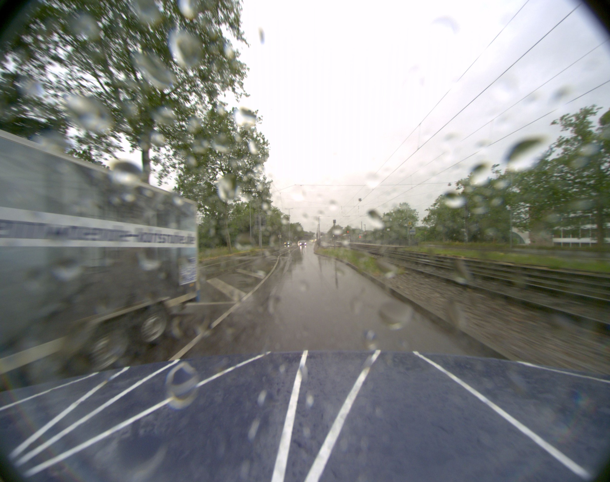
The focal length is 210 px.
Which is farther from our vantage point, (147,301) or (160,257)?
(160,257)

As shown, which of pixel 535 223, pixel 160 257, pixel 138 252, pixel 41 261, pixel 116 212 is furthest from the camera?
pixel 535 223

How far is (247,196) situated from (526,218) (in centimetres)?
3840

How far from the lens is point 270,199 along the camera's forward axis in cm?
2543

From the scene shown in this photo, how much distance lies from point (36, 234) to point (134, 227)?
1.15m

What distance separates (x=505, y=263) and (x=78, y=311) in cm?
1573

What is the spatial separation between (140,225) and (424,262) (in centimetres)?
1294

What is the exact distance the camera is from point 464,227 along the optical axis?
152ft

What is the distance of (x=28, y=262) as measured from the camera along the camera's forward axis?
6.88 feet

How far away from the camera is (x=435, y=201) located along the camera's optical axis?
46.2 m

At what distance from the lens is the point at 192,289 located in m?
4.70

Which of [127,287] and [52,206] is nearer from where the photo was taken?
[52,206]

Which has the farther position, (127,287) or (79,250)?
(127,287)

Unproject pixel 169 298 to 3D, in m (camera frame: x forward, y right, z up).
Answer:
(3.97, -2.54, -1.01)

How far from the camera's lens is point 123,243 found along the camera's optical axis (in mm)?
3108

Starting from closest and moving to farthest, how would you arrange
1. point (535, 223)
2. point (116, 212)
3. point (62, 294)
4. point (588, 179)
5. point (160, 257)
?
point (62, 294) → point (116, 212) → point (160, 257) → point (588, 179) → point (535, 223)

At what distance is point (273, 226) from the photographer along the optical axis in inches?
3081

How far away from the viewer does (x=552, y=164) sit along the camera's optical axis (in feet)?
70.7

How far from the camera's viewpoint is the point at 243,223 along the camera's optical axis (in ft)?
223

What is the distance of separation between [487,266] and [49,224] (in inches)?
573

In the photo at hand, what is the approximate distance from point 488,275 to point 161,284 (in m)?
9.98

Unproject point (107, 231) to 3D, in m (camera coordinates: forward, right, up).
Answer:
(2.89, -2.68, 0.16)

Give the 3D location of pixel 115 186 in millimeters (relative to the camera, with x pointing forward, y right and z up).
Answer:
(3016, -2687, 794)
